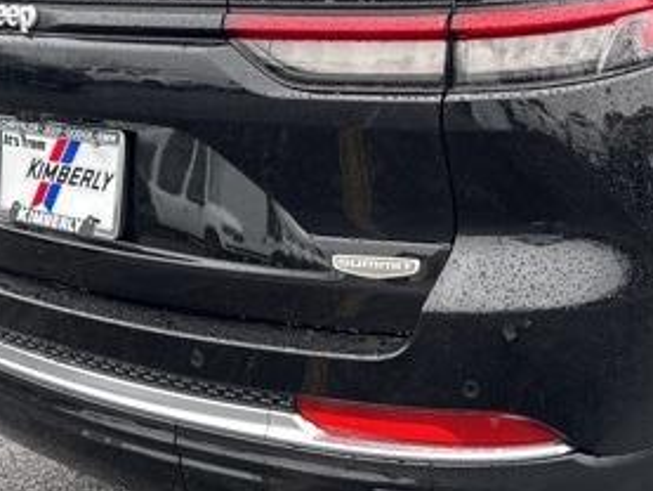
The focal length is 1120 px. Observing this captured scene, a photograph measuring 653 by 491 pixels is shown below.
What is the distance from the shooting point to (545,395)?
1.63m

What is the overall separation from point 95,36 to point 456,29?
615 millimetres

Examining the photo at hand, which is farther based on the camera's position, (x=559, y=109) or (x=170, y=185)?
(x=170, y=185)

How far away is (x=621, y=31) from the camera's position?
1.56 m

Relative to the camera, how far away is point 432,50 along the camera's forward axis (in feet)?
5.03

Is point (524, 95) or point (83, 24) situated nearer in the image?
point (524, 95)

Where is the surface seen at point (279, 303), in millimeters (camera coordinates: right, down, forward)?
(-69, 87, 1751)

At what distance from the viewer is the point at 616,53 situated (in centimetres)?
156

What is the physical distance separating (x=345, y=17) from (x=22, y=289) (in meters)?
0.88

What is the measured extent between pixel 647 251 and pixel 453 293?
0.29m

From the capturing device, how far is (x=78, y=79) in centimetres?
184

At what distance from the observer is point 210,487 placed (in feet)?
6.22

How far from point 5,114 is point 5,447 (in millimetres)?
1423

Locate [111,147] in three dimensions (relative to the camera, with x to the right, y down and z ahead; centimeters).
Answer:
(-34, -16, 187)

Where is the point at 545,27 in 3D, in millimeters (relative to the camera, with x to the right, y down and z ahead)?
(303, -303, 1517)

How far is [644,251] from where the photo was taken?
1603 millimetres

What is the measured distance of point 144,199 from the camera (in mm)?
1859

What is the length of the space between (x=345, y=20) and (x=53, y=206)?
0.69 m

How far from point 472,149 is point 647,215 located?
0.94 feet

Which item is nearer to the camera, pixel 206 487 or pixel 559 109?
pixel 559 109

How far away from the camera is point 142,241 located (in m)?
1.88
